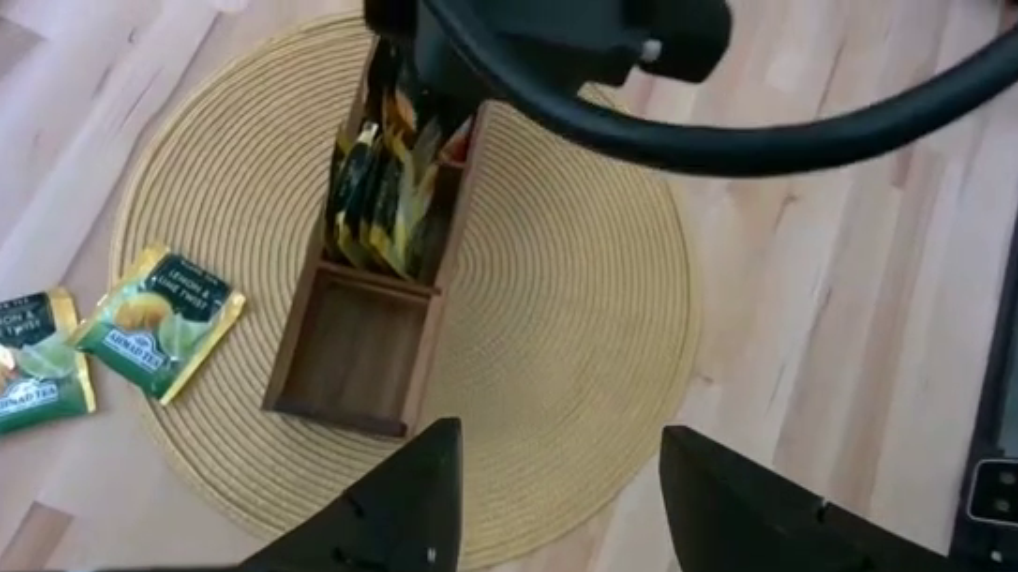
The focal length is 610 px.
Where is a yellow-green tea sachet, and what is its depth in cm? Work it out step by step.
Location: (154, 329)
Endpoints: (118, 372), (199, 269)
Size in the image = √((199 − 118)² + (372 − 269)²) = 131 px
True size ≈ 7.3 cm
Depth = focal length × true size / size in the image = 610 × 7.3 / 131 = 34.0 cm
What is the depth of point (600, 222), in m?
0.413
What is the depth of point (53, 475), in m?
0.330
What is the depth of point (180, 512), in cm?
33.7
